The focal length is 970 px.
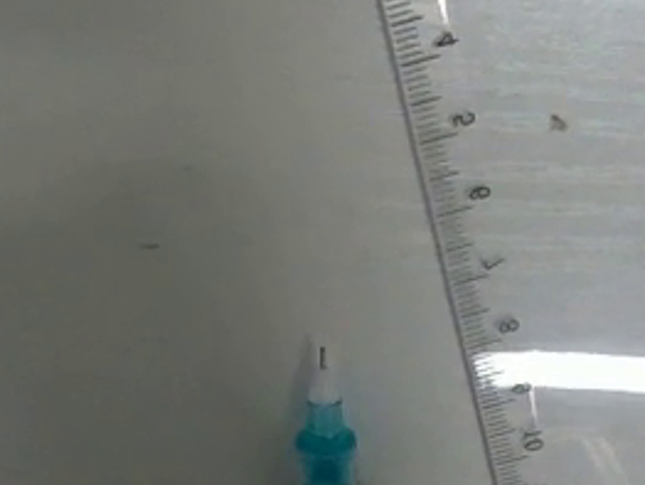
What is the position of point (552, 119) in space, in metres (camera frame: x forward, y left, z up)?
(0.129, -0.030, 0.016)

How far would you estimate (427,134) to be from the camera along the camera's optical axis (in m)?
0.129

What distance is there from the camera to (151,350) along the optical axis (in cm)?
13.6

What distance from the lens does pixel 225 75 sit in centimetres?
12.6

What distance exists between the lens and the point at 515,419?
0.141 metres

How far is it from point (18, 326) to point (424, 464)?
0.062m

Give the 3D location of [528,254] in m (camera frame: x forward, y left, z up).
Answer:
(0.134, -0.028, -0.002)

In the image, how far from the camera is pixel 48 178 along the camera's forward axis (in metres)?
0.129

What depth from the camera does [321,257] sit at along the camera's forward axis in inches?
5.23

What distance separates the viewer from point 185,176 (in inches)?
5.08

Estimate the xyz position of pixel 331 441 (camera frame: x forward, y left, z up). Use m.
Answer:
(0.136, -0.001, -0.029)

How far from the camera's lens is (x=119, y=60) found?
124 millimetres

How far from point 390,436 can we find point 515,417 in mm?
19

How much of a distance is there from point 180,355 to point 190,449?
15 mm

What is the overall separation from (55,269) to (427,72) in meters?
0.055

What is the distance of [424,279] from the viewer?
5.29 inches
